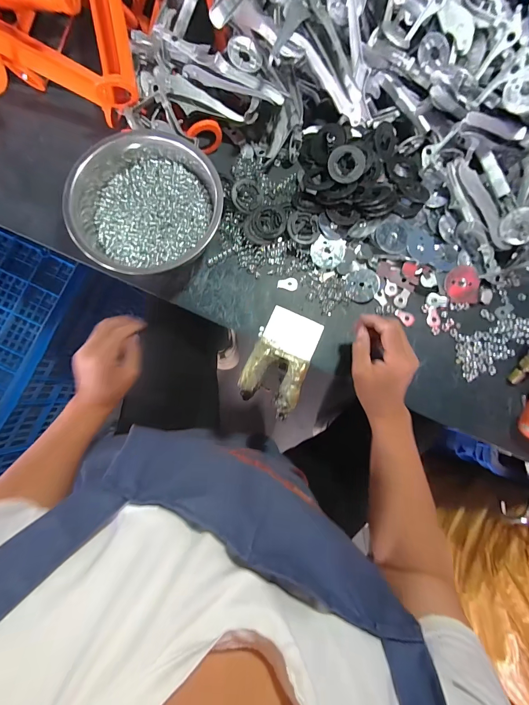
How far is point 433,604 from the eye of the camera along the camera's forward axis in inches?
13.01

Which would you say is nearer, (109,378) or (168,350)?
(109,378)

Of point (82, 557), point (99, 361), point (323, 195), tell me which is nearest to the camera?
point (82, 557)

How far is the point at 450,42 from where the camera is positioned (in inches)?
14.70

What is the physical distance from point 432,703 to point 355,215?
1.560 feet

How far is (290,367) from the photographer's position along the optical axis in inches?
15.70

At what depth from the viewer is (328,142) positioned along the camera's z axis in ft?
1.43

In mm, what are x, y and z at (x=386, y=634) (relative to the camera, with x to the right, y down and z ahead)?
(87, 202, 223)

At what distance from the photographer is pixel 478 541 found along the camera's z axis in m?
0.56

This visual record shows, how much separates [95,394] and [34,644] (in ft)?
0.93

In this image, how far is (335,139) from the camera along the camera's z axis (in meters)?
0.43

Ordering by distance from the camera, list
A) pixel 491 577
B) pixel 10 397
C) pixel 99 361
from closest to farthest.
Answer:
pixel 99 361
pixel 491 577
pixel 10 397

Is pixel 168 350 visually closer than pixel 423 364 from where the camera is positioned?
No

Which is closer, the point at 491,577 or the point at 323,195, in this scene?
the point at 323,195

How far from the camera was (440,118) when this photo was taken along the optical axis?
447 millimetres

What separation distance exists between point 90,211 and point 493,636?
2.949ft

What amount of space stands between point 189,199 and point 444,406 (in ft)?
1.47

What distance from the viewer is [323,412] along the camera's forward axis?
979 millimetres

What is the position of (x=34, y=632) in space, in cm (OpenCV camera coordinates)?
(-10.9, 13.3, 14.7)

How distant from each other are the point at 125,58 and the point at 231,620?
583 mm

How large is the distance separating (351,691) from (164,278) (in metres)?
0.44

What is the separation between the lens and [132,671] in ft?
0.49

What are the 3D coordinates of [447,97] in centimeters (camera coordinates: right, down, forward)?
(24.2, -33.8, 41.2)
